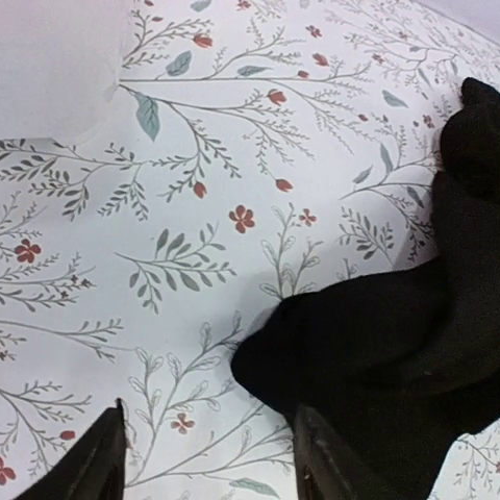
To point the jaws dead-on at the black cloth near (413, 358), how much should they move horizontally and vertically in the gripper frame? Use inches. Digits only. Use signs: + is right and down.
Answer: 4.7, 1.9
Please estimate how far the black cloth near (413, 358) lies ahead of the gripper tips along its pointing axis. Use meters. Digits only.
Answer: 0.070
